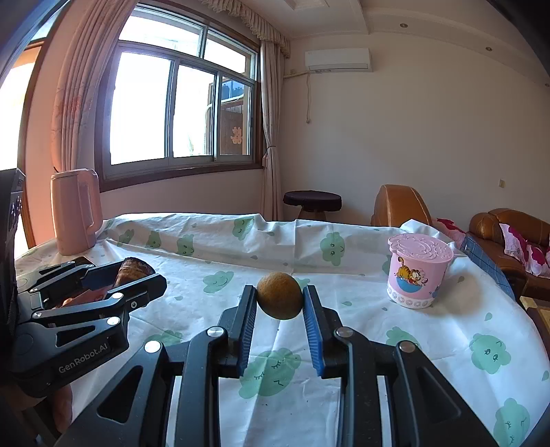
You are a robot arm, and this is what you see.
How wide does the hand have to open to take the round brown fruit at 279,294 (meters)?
0.025m or so.

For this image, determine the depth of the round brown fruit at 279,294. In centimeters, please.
Roughly 11.1cm.

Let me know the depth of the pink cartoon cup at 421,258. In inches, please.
Roughly 8.7in.

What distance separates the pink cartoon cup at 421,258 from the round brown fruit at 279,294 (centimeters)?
21.2cm

